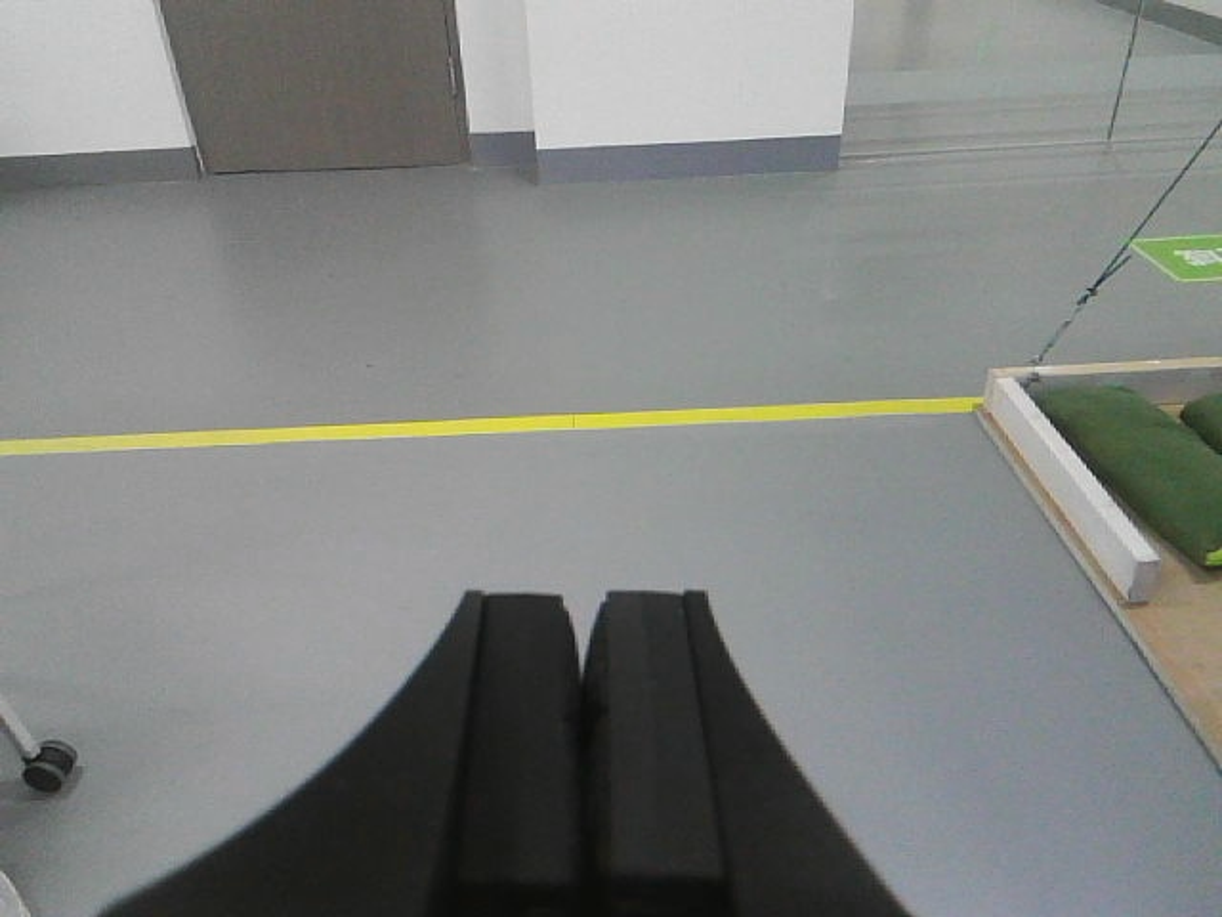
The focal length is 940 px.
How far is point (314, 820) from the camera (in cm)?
8.8
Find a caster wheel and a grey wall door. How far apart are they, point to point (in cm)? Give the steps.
Caster wheel: at (48, 765), depth ~ 114.2 cm
Grey wall door: at (316, 77), depth ~ 310.3 cm
Gap across the image ~ 154.7 cm
Depth gap = 310.3 - 114.2 = 196.1 cm
Straight-line distance = sqrt(gap across the image**2 + depth gap**2) = sqrt(154.7**2 + 196.1**2) = 249.8 cm
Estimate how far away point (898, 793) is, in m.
1.10
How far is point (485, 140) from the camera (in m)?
3.19
